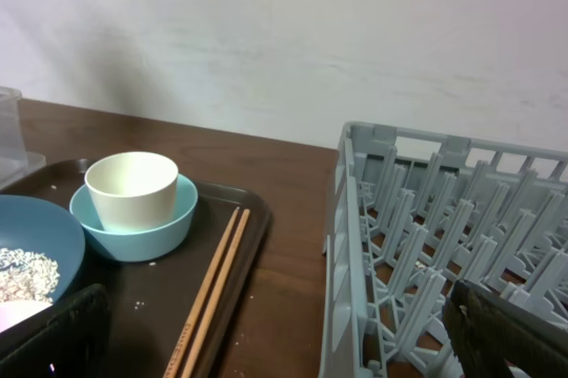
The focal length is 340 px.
Nudge the white cup a little rightward in the picture: are the rice and the white cup then closer together or further apart?
(A) further apart
(B) closer together
(A)
Which direction word would guide someone correctly about where the white cup is relative to the rice, left or right?
(A) left
(B) right
(B)
Of the two upright gridlines in a rule-of-thirds overlay, which one, right or left, is closer to the black tray near (162, 285)?
(A) right
(B) left
(B)
